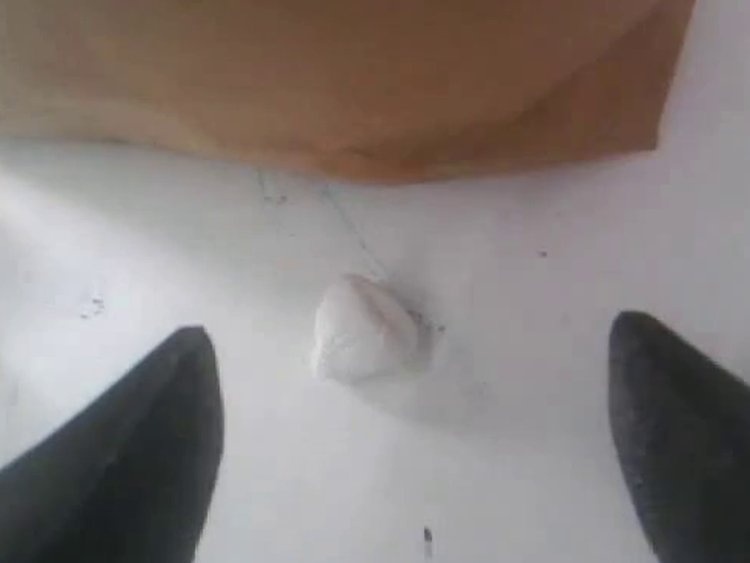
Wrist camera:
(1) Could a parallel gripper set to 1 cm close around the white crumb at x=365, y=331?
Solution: No
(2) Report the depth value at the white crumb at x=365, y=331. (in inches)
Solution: ~6.6 in
